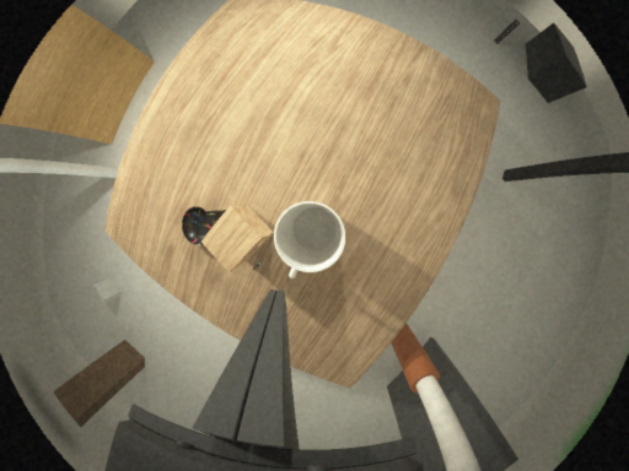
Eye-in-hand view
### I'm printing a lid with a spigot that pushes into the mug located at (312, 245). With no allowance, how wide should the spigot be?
91 millimeters

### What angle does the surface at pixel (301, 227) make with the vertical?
90 deg

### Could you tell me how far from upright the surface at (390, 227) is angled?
90 deg

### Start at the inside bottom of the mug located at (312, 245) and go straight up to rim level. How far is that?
118 millimeters

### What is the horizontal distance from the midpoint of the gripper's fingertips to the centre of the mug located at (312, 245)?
3 millimeters

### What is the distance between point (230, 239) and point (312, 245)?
155 millimeters

